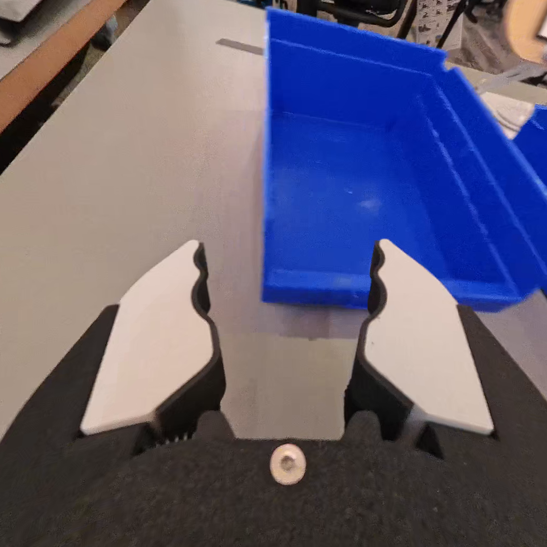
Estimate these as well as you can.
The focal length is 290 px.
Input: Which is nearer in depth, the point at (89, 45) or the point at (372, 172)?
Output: the point at (372, 172)
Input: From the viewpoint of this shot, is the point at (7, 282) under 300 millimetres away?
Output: yes
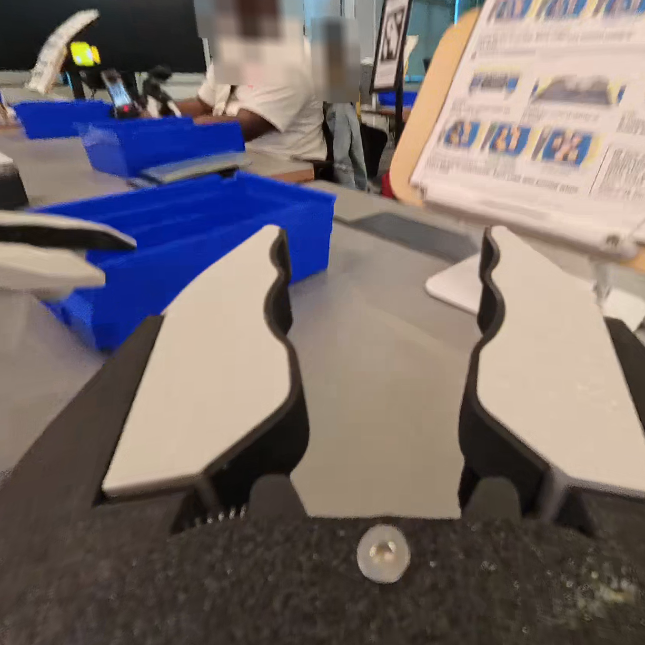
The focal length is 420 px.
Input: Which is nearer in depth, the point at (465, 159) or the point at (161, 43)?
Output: the point at (465, 159)
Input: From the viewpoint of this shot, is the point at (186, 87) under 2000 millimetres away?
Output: no
